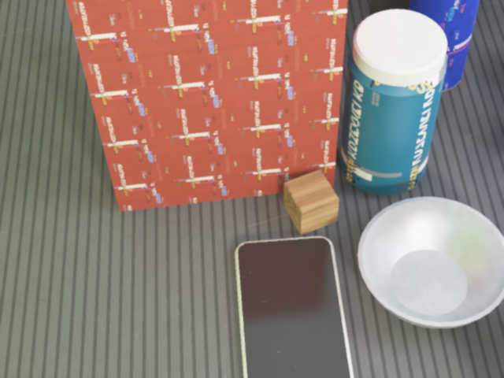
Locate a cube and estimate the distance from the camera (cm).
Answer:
(310, 201), 65.0 cm

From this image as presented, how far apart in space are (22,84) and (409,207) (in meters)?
0.356

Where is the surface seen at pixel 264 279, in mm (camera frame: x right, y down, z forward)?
(9, 66, 637)

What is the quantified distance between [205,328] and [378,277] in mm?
128

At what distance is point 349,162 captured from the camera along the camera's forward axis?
0.675 meters

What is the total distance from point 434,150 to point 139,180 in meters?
0.239

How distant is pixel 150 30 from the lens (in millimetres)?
542

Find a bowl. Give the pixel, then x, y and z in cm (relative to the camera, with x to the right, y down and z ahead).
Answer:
[433,262], at (13.3, 5.4, 64.7)

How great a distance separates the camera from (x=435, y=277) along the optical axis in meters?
0.639

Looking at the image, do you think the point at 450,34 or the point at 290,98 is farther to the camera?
the point at 450,34

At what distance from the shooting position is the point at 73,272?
655 mm

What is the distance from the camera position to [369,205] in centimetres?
68.4

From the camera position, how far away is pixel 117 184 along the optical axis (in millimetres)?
659

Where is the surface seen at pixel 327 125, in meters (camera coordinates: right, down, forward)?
(0.054, -0.045, 0.634)

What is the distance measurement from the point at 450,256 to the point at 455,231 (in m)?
0.018

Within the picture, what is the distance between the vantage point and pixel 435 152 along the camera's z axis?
71.4 centimetres

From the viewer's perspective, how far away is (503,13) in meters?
0.809

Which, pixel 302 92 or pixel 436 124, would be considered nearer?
pixel 302 92

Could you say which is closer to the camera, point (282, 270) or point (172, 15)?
point (172, 15)
